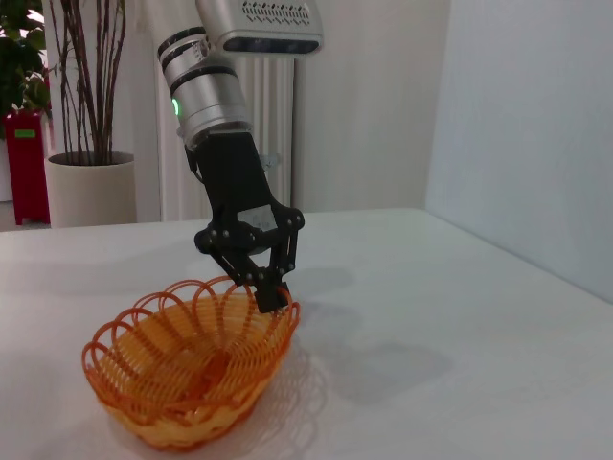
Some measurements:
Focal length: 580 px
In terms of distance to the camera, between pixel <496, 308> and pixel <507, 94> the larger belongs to pixel <507, 94>.
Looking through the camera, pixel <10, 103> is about 264.3 cm away.
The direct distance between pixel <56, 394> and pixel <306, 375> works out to 16.6 cm.
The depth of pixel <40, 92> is 261.4 cm.
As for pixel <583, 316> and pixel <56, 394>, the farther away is pixel <583, 316>.
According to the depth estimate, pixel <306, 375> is 41.3 cm from the camera.
